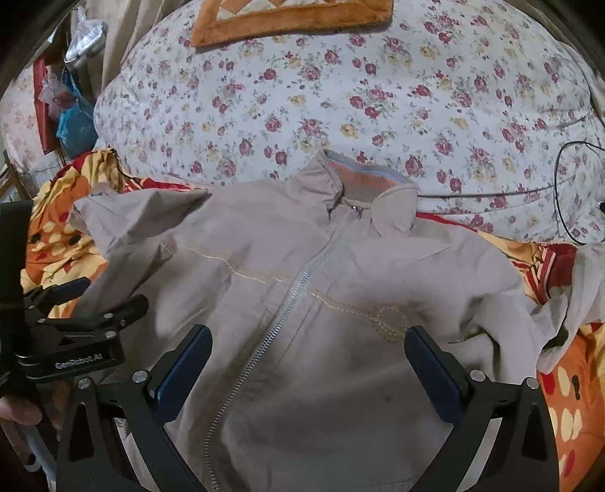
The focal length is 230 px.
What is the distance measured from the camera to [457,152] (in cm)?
25.4

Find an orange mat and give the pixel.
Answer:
(291,19)

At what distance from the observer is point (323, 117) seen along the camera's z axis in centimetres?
29.5

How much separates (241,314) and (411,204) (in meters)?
0.212

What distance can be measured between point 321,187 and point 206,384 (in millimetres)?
252

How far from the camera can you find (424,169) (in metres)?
0.273

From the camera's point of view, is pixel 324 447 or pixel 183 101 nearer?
pixel 324 447

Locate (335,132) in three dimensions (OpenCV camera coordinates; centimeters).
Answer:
(4.1, -17.8, 29.4)

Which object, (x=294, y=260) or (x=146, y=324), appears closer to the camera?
(x=146, y=324)

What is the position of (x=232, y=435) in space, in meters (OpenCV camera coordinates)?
(-0.043, 0.103, 0.102)

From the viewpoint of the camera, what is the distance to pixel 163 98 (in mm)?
369

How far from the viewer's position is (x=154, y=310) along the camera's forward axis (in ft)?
0.502

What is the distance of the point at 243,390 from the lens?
0.128 m

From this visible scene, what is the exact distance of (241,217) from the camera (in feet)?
0.894

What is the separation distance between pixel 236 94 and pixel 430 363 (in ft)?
1.463

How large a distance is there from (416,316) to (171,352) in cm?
17.4

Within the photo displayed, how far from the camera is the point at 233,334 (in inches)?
6.22

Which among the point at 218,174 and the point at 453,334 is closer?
the point at 453,334
